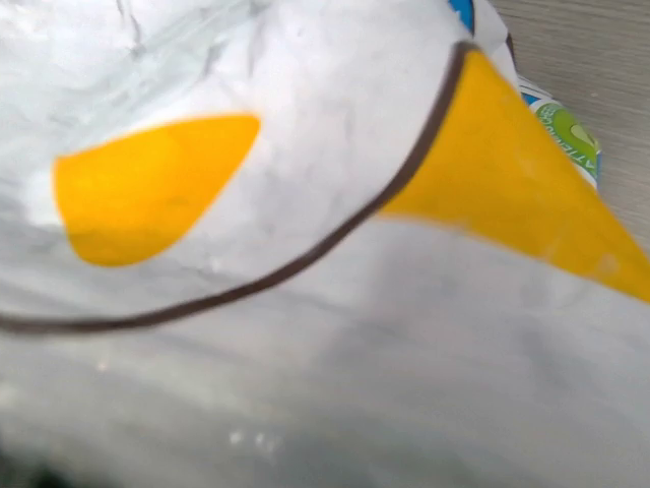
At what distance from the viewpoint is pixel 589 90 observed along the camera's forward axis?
244 millimetres

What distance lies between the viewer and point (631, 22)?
0.759 feet

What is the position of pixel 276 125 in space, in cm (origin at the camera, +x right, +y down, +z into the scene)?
(-2.0, -4.8, 17.9)

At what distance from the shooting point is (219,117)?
18.5 cm

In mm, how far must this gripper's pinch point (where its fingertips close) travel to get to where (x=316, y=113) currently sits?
74

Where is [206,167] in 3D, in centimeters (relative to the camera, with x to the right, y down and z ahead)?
(-4.9, -3.1, 17.9)

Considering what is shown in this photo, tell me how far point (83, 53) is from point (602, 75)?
0.885 ft

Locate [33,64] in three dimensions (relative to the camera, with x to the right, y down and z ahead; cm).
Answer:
(-14.6, -9.0, 21.3)

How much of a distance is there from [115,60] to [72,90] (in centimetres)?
2.6

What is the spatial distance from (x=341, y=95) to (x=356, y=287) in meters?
0.078

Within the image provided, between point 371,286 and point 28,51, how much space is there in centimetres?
20.8

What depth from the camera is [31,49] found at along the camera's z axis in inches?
8.40

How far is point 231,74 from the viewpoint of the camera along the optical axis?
0.187 metres

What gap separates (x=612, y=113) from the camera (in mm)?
242

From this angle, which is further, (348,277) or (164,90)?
(164,90)

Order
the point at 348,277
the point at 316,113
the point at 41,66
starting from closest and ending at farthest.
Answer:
the point at 348,277, the point at 316,113, the point at 41,66

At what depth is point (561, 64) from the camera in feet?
0.806

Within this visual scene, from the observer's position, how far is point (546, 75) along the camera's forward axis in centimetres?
24.9

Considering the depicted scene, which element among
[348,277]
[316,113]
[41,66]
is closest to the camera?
[348,277]

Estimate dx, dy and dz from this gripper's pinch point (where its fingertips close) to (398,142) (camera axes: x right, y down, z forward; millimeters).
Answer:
(35, -55, 17)

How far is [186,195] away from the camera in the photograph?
0.176 metres

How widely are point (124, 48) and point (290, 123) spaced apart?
0.097 meters

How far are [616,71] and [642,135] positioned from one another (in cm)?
3.7

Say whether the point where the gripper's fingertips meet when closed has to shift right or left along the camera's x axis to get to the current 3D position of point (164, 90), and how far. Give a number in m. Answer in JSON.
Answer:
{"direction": "left", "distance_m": 0.064}
